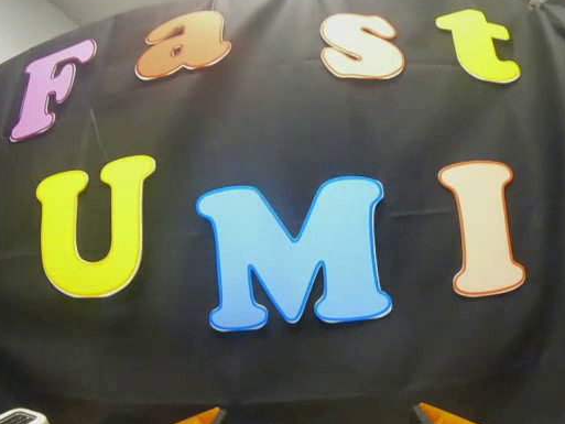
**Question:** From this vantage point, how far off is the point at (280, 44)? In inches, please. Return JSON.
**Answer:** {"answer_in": 28.9}

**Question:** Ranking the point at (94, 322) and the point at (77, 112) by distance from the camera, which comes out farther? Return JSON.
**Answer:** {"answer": "point at (77, 112)"}

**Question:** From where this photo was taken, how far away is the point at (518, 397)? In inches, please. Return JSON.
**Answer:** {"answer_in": 20.7}

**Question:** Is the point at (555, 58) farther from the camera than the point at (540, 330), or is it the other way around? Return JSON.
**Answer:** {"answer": "point at (555, 58)"}

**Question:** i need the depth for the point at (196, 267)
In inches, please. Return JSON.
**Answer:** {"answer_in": 25.4}

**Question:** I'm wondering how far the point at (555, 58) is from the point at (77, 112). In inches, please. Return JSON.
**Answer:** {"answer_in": 47.9}

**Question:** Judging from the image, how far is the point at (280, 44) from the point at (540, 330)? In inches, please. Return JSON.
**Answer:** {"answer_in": 36.0}

